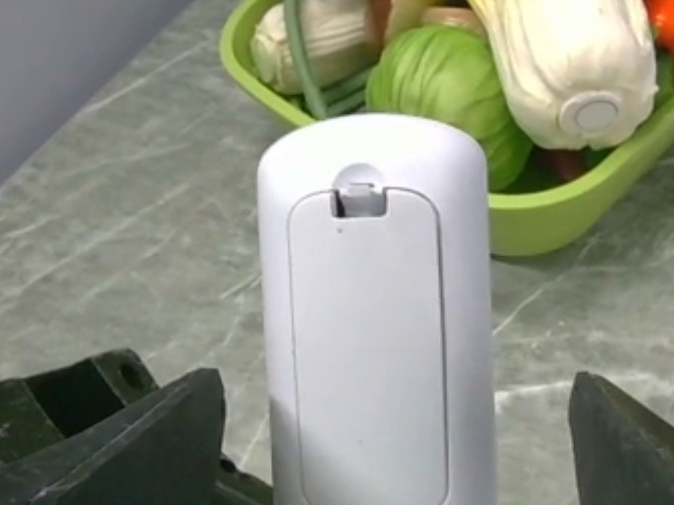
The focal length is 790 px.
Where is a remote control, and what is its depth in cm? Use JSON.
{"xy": [371, 361], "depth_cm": 14.6}
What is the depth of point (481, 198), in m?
0.155
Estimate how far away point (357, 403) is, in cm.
14.7
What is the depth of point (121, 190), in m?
0.543
